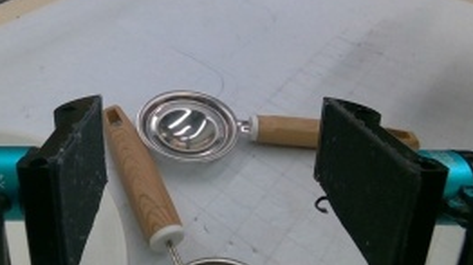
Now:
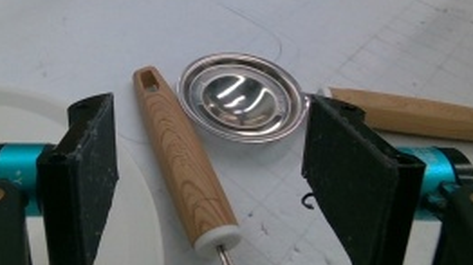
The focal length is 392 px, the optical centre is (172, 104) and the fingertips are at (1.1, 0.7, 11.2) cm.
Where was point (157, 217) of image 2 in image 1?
[122, 228]
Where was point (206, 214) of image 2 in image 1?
[157, 218]
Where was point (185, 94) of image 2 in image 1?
[142, 127]
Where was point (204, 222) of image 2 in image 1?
[155, 224]
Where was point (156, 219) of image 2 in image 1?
[121, 230]
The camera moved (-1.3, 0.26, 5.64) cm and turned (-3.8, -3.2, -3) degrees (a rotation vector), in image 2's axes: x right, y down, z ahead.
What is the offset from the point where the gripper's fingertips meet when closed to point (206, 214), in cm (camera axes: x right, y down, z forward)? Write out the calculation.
Match in image 1: (157, 218)
Lens distortion: small
Corrected for the turn = (157, 218) rotated by (3.8, 3.2, 3) degrees = (174, 190)
Shift in x = 174 - 206 = -32 px
Pixels from centre = 174 - 172 = 2 px
Depth = (focal length × move right - pixels from centre × move ahead) / shift = (392 × (-1.3) - 2 × 5.64) / (-32) = (-509.6 - 11.28) / (-32) = -520.88 / (-32) = 16.3 cm
Right of the camera = (x - centre x) × depth / focal length = (206 - 172) × 16.3 / 392 = 1.4 cm
Down from the camera = (y - centre y) × depth / focal length = (214 - 104) × 16.3 / 392 = 4.6 cm
From the fingertips = (right, down, depth) - fingertips = (1.4, 4.6, 16.3) - (1.1, 0.7, 11.2) = (0.3, 3.9, 5.1) cm
Between the fingers? no
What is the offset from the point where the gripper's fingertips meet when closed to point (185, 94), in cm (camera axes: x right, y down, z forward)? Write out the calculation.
Match in image 1: (142, 127)
Lens distortion: small
Corrected for the turn = (142, 127) rotated by (3.8, 3.2, 3) degrees = (164, 100)
Shift in x = 164 - 185 = -21 px
Pixels from centre = 164 - 172 = -8 px
Depth = (focal length × move right - pixels from centre × move ahead) / shift = (392 × (-1.3) - (-8) × 5.64) / (-21) = (-509.6 - (-45.12)) / (-21) = -464.48 / (-21) = 22.1 cm
Right of the camera = (x - centre x) × depth / focal length = (185 - 172) × 22.1 / 392 = 0.7 cm
Down from the camera = (y - centre y) × depth / focal length = (94 - 104) × 22.1 / 392 = -0.6 cm
From the fingertips = (right, down, depth) - fingertips = (0.7, -0.6, 22.1) - (1.1, 0.7, 11.2) = (-0.4, -1.3, 10.9) cm
Between the fingers? no
